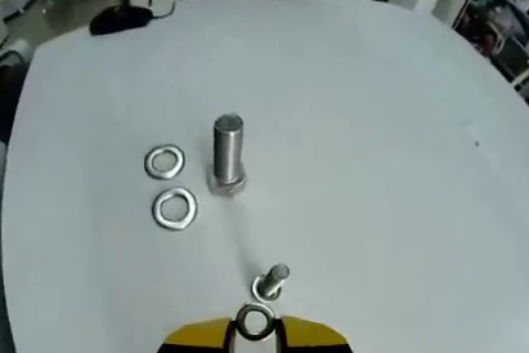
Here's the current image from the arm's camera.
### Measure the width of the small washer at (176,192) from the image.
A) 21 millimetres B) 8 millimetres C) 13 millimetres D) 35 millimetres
D

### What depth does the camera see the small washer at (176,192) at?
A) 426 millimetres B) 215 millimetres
B

